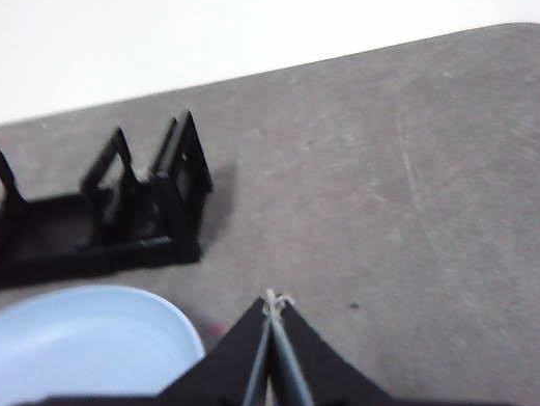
[request] Can you estimate how far the point at (6, 250) is from the blue plate seen at (50, 370)? Roughly is fine.
[reply] 6 inches
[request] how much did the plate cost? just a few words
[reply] can't tell from the photo
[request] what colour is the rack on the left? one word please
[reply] black
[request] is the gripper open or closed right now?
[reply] it looks closed
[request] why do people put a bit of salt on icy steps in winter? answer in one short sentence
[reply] salt lowers the freezing point of water, so the ice melts.
[request] Which one is closer to the lens, the point at (250, 104) or the blue plate seen at (50, 370), in this image?
[reply] the blue plate seen at (50, 370)
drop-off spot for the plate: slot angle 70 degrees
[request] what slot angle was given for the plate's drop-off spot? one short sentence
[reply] the slot angle is 70 degrees.
[request] Distance from camera: which is greater, the point at (421, 371) or the point at (145, 372)?
[reply] the point at (145, 372)
